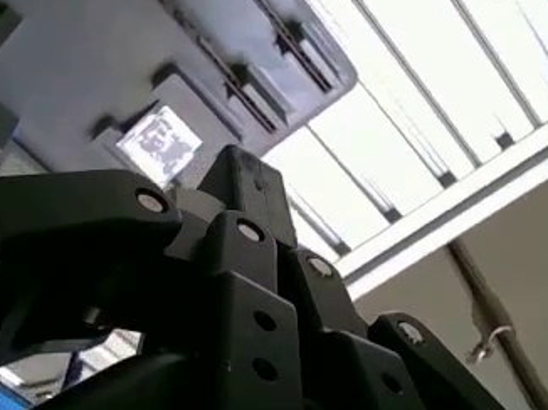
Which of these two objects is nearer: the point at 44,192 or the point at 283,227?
the point at 44,192

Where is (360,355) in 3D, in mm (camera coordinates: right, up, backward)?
(12, -21, -95)

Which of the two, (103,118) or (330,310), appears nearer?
(330,310)

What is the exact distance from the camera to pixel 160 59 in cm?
35.0

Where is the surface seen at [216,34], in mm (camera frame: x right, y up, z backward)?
(-31, 89, -345)

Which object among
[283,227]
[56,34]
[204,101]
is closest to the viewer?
[283,227]

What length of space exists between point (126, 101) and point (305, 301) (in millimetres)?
273

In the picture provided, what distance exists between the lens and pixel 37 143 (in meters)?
0.368

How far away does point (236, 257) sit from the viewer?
109 mm

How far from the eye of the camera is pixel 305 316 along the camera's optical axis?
0.361 feet

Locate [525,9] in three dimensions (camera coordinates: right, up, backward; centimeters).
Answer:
(13.2, 10.4, -36.4)

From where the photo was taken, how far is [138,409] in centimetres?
7.6

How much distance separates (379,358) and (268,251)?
3.0 cm

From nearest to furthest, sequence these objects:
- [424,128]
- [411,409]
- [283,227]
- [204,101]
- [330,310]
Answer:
[411,409] → [330,310] → [283,227] → [204,101] → [424,128]

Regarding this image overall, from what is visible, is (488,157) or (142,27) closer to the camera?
(142,27)

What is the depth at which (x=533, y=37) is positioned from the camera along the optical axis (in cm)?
37.3

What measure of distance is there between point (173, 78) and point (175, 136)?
0.117 ft

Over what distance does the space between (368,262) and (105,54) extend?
217 mm

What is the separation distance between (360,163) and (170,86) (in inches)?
4.91

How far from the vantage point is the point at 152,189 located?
4.53 inches

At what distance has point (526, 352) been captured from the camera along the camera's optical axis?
576mm

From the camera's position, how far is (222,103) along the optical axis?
0.365m

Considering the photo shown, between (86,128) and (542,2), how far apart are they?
0.254 m
